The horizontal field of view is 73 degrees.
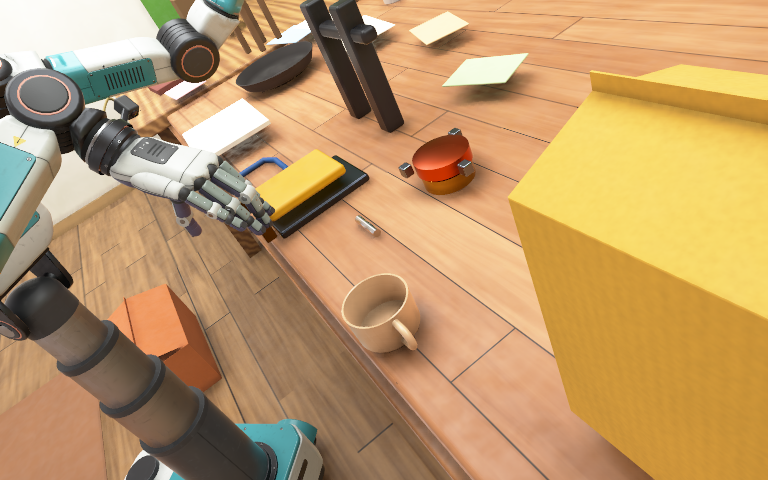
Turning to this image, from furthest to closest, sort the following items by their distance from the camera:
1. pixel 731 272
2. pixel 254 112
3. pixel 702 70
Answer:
pixel 254 112 > pixel 702 70 > pixel 731 272

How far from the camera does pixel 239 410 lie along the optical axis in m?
1.820

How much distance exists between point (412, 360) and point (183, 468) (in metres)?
0.740

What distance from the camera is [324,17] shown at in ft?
3.864

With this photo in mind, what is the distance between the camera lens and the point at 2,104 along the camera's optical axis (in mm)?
844

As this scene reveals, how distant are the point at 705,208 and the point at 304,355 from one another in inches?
69.12

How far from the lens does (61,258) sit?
3.421 metres

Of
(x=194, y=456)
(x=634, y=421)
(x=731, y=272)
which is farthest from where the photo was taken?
(x=194, y=456)

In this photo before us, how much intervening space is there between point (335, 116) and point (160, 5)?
9.231 feet

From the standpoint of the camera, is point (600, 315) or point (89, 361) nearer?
point (600, 315)

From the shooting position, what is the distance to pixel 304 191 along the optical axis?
102.7cm

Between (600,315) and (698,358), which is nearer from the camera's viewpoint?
(698,358)

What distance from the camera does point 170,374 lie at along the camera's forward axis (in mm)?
1099

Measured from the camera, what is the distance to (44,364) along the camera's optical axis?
253.1cm

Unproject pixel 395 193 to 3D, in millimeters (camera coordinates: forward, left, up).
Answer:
(1008, -22, 91)

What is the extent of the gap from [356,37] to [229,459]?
0.975 metres

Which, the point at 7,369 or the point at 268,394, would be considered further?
the point at 7,369

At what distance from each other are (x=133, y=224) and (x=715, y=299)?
362.3 cm

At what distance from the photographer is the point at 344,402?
1.673 m

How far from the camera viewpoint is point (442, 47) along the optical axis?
1479 mm

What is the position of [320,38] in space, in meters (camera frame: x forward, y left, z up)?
(1.196, 0.147, 0.466)

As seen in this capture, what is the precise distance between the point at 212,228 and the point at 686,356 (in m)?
2.871

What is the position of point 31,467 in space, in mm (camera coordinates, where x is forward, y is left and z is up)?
(1998, 1363, -880)
